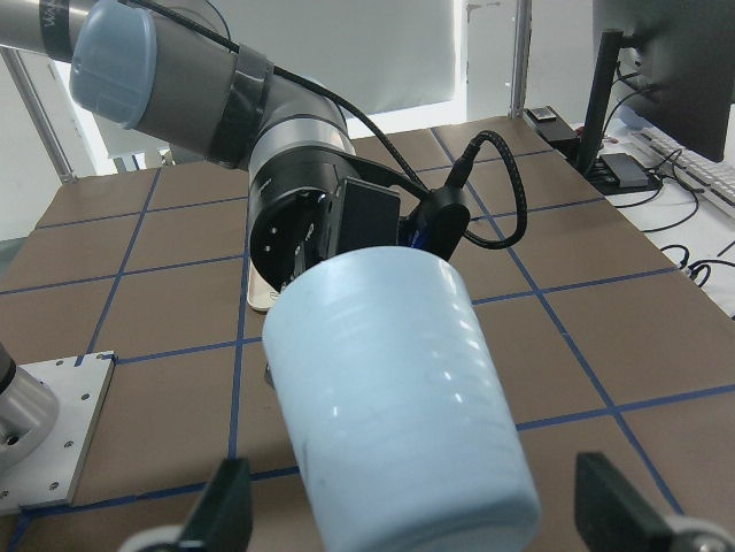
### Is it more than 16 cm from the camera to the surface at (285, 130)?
yes

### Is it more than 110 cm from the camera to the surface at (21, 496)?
no

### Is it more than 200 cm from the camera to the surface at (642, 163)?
no

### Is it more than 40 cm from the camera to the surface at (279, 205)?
no

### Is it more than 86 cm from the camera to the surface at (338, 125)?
no

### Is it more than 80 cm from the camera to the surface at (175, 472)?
no

